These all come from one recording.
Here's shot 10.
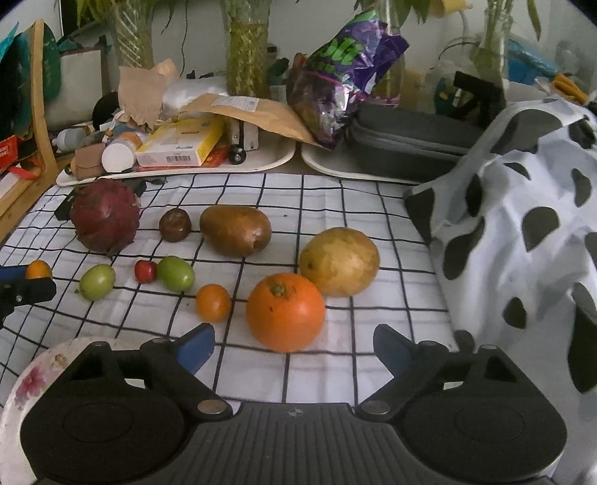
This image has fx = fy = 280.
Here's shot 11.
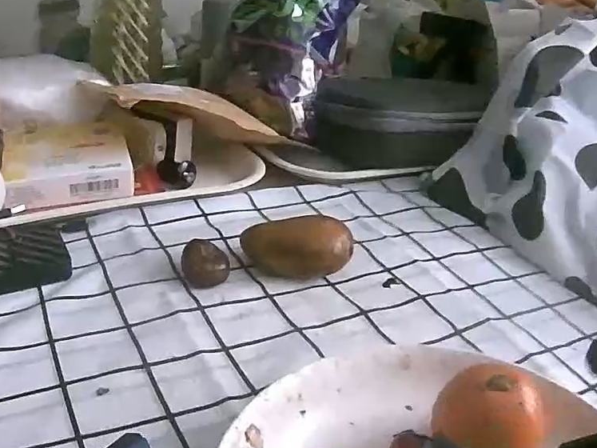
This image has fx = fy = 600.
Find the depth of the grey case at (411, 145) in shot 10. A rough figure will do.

27 centimeters

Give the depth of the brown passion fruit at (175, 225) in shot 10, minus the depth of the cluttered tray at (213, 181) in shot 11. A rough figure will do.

-26 centimeters

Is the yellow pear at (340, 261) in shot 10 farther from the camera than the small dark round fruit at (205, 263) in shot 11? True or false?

False

